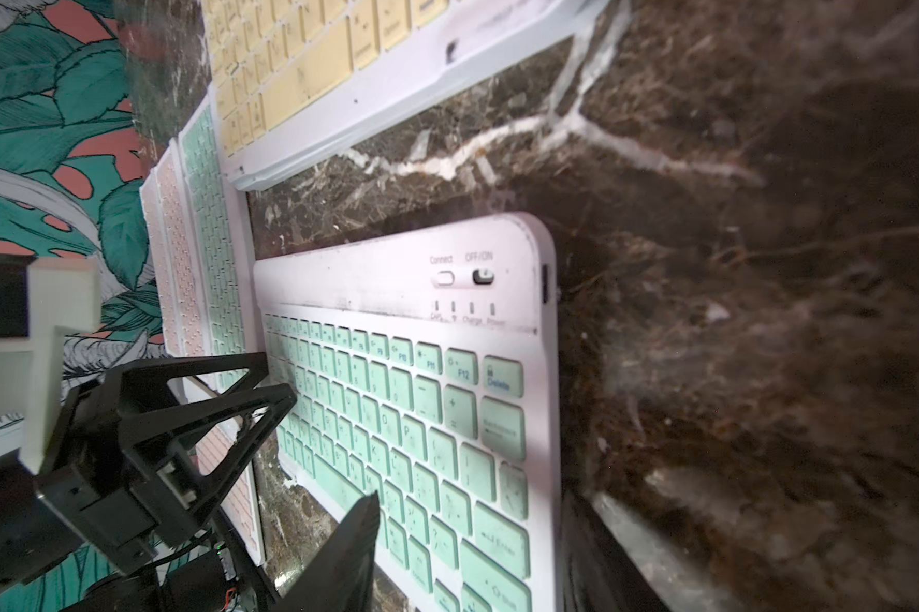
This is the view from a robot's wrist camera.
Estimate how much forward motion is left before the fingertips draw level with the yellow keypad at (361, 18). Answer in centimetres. The fingertips would draw level with the yellow keypad at (361, 18) after a forward move of 8.4 centimetres.
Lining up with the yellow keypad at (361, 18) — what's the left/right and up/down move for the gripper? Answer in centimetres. For the TCP to aim directly at the yellow keypad at (361, 18), the required in-plane correction is 3.6 centimetres to the left and 11.9 centimetres up.
